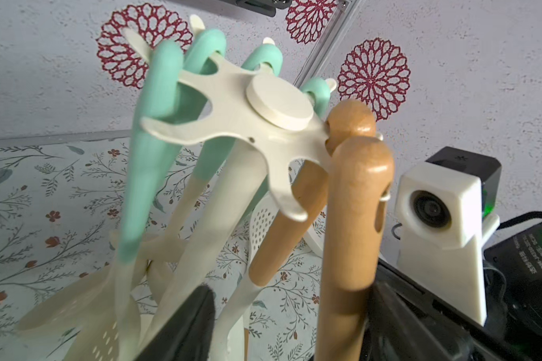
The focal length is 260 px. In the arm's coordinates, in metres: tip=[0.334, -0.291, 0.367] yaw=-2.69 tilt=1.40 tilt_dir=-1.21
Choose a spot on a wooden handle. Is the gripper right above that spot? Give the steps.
Wooden handle: pixel (343, 260)
Spot straight below the gripper: (297, 297)
Error right in the picture ~ 0.002 m
Error up in the picture ~ 0.000 m
Picture right, in the arm's axes = (cos(yaw), sin(yaw)) = (cos(-2.69), sin(-2.69)) = (-0.900, -0.436)
Picture up, in the arm's axes = (-sin(yaw), cos(yaw)) = (0.436, -0.900)
Move = error right * picture right + error up * picture up = 0.002 * (-0.900, -0.436) + 0.000 * (0.436, -0.900) = (-0.002, -0.001) m
Goal = tip + move = (0.334, -0.291) + (-0.002, -0.001) = (0.332, -0.292) m
Distance to move = sqrt((-0.002)**2 + (-0.001)**2) = 0.002 m
Lined up (within 0.02 m)? 0.002 < 0.02, so yes
